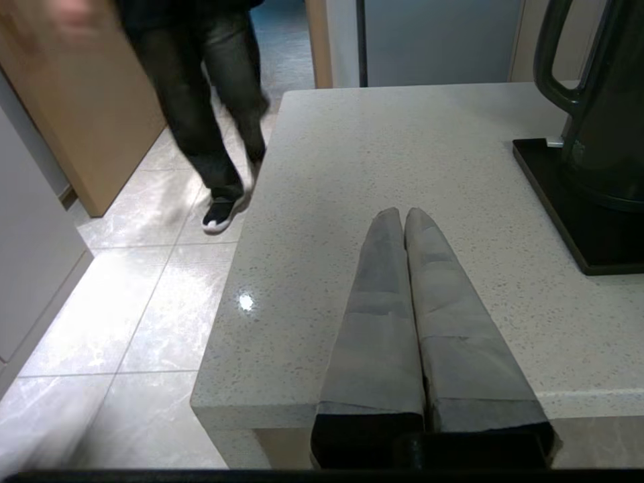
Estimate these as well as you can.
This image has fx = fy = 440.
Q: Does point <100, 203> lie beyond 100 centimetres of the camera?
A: Yep
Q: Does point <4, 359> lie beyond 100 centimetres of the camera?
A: Yep
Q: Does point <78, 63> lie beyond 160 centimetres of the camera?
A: Yep
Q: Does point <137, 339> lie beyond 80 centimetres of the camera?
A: Yep
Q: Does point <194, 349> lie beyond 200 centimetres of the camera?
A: Nope
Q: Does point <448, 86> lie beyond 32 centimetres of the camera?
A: Yep
